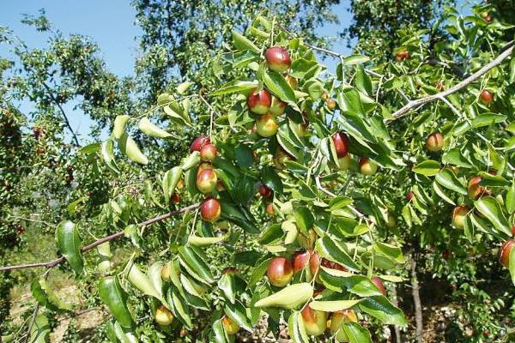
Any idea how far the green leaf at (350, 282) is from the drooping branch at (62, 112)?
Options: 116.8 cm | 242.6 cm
242.6 cm
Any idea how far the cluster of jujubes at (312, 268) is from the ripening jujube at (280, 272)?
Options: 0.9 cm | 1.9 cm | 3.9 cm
3.9 cm
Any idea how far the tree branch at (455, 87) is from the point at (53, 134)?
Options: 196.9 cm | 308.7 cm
196.9 cm
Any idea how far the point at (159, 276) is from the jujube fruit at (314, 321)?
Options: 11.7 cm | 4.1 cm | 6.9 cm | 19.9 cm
19.9 cm
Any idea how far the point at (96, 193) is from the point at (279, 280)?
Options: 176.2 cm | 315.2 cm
176.2 cm
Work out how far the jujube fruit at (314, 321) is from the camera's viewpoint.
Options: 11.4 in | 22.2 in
22.2 in
